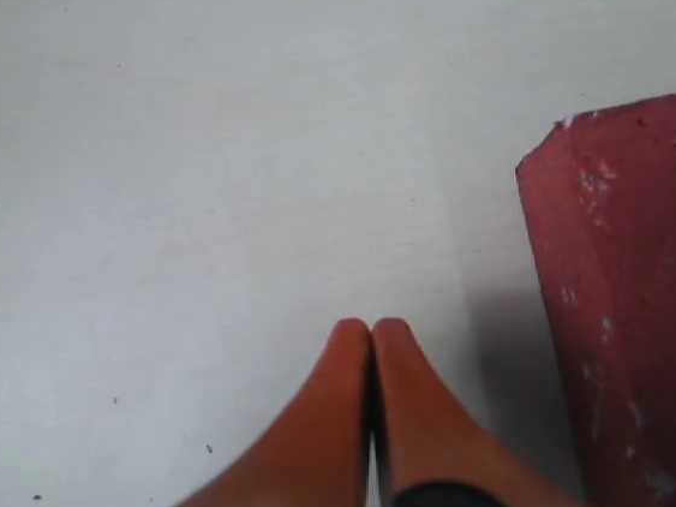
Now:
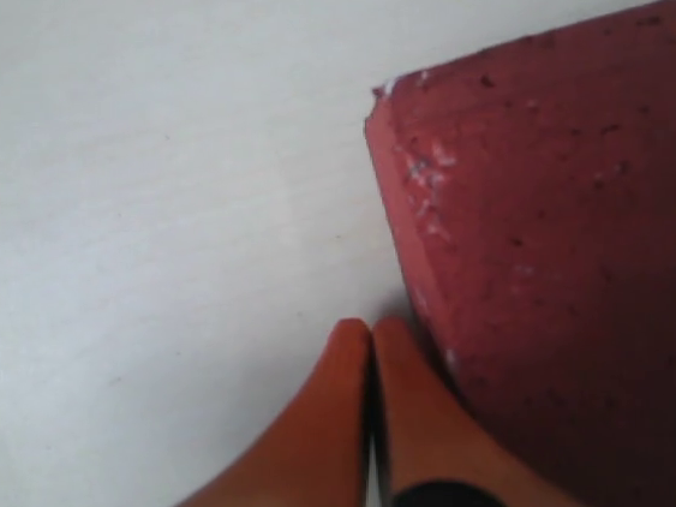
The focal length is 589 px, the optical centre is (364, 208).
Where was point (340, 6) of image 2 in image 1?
[551, 108]
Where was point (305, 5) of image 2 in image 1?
[523, 105]
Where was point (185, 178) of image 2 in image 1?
[419, 225]
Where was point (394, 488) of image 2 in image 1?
on the gripper
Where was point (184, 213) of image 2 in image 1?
[415, 251]
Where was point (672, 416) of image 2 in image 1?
out of view
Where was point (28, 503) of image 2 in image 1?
hidden
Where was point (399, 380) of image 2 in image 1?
on the gripper
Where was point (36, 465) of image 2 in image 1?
hidden
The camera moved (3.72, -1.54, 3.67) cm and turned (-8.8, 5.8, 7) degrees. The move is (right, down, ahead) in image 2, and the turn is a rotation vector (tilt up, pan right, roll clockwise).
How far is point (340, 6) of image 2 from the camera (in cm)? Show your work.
Match in image 1: (551, 108)
Lens distortion: small
Without the rotation = (551, 108) rotated by (8.8, -5.8, -7) degrees = (474, -3)
Disparity in x = 474 - 340 = 134 px
Pixels from centre = 474 - 364 = 110 px
Depth = (focal length · move right - pixels from centre · move ahead) / disparity = (589 · 3.72 - 110 · 3.67) / 134 = (2191.08 - 403.7) / 134 = 1787.38 / 134 = 13.3 cm
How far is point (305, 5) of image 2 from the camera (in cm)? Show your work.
Match in image 1: (523, 105)
Lens distortion: small
Without the rotation = (523, 105) rotated by (8.8, -5.8, -7) degrees = (446, -4)
Disparity in x = 446 - 305 = 141 px
Pixels from centre = 446 - 364 = 82 px
Depth = (focal length · move right - pixels from centre · move ahead) / disparity = (589 · 3.72 - 82 · 3.67) / 141 = (2191.08 - 300.94) / 141 = 1890.14 / 141 = 13.4 cm
